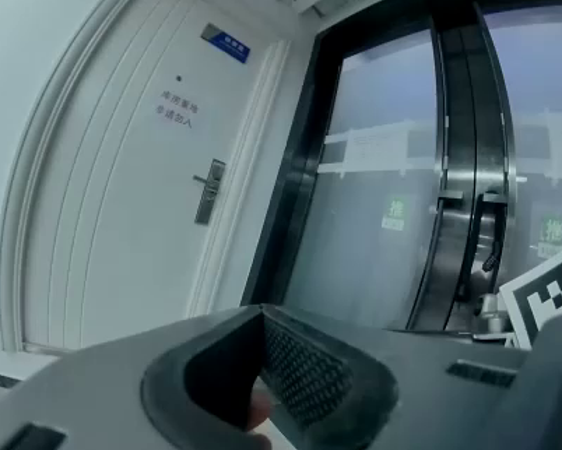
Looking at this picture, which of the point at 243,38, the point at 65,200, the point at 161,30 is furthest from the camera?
the point at 243,38

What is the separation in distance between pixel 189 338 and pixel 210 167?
1031mm

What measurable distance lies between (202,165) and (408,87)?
1120 mm

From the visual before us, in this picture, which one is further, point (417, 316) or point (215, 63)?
point (215, 63)

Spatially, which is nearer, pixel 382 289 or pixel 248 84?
pixel 382 289

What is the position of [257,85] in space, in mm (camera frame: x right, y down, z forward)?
(-120, -807, 1067)

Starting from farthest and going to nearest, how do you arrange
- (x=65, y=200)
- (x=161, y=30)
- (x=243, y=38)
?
(x=243, y=38) → (x=161, y=30) → (x=65, y=200)

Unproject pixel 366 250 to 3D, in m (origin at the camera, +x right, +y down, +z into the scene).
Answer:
(0.375, 0.115, 0.904)

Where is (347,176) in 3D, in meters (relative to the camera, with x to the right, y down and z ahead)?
(0.342, -0.243, 1.049)

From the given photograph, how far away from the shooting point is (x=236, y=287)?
46.23 inches

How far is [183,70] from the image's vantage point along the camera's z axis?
0.811 metres

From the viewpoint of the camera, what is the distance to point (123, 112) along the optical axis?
69.4 centimetres

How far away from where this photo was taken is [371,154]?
0.971m

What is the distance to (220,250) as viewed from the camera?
41.82 inches

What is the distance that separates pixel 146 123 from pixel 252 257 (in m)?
0.897

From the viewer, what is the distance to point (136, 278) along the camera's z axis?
0.852 meters

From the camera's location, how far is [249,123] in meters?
1.053

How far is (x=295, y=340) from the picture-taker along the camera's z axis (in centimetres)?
8.5

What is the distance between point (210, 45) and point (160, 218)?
3.147ft

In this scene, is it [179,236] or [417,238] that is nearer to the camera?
[417,238]

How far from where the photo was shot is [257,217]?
1.189m

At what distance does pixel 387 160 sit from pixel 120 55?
1327 mm

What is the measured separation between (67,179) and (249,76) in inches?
42.30
